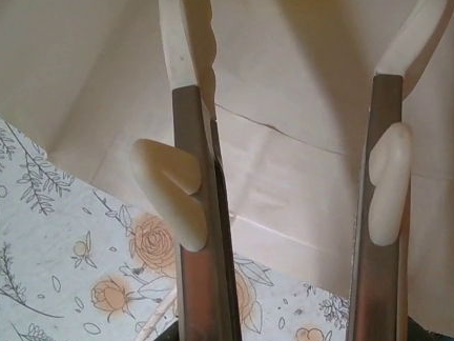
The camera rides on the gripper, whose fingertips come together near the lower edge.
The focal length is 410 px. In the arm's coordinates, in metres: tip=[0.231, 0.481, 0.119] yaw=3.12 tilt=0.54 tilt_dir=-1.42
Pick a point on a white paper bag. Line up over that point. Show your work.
White paper bag: at (54, 33)
Spot straight below the gripper: (312, 279)
Offset right in the image ≈ -0.137 m
Offset up in the image ≈ 0.132 m
Image right, in the arm's axes = (cos(yaw), sin(yaw)) = (cos(3.12), sin(3.12)) = (-1.000, 0.022)
Image up, in the arm's axes = (-sin(yaw), cos(yaw)) = (-0.022, -1.000)
Move = offset right × image right + offset up × image up = -0.137 × (-1.000, 0.022) + 0.132 × (-0.022, -1.000) = (0.134, -0.135) m
Target = tip + move = (0.231, 0.481) + (0.134, -0.135) = (0.365, 0.346) m
Distance to move = √(0.134² + (-0.135)²) = 0.190 m
Lined up already (within 0.02 m)? 0.190 ≥ 0.02, so no
